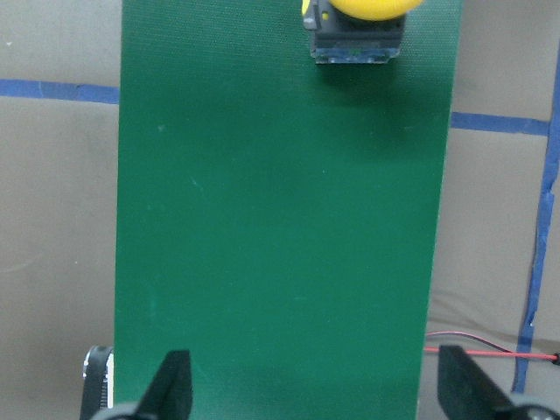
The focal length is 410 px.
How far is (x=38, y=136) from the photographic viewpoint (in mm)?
252

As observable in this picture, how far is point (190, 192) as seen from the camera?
18.4 centimetres

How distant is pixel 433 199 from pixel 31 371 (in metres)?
0.275

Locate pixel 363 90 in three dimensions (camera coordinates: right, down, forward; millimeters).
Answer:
(36, -53, 180)

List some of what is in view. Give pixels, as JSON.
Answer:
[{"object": "yellow button", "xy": [360, 10]}]

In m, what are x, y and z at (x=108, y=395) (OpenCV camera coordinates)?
(-0.085, 0.091, 0.200)

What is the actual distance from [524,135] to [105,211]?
271 mm

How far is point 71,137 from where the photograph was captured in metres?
0.253

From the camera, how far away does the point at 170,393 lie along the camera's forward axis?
4.72 inches

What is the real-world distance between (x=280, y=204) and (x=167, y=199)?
5.1cm

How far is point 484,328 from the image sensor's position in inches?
10.77

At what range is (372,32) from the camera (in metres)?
0.140

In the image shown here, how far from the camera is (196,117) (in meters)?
0.180

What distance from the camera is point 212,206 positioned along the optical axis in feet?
0.607

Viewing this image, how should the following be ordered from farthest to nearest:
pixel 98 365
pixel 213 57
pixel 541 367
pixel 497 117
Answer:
pixel 541 367 > pixel 497 117 > pixel 98 365 > pixel 213 57

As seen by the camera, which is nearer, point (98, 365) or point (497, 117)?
point (98, 365)

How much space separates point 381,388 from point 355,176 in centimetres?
10.4

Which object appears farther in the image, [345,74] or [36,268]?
[36,268]
